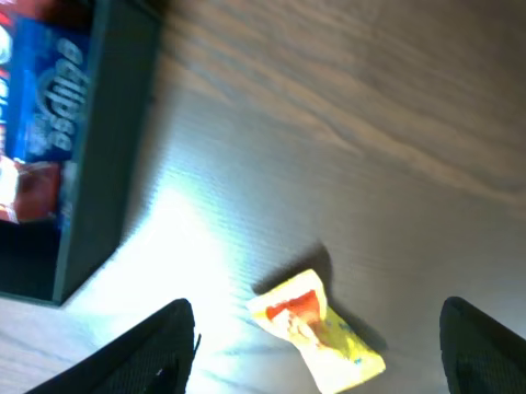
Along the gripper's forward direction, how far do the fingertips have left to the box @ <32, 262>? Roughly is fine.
Approximately 114 millimetres.
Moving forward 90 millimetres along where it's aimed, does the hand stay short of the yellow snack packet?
Yes.
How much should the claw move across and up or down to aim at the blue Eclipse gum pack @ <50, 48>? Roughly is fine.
Left by 139 millimetres, up by 65 millimetres.
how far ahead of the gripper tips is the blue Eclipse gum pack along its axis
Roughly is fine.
Approximately 129 millimetres.
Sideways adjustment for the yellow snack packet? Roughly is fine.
Left by 19 millimetres.
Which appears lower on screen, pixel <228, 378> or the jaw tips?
Pixel <228, 378>.
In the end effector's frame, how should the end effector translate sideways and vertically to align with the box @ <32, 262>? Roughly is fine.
Left by 180 millimetres, down by 61 millimetres.
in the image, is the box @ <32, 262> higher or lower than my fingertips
Higher.
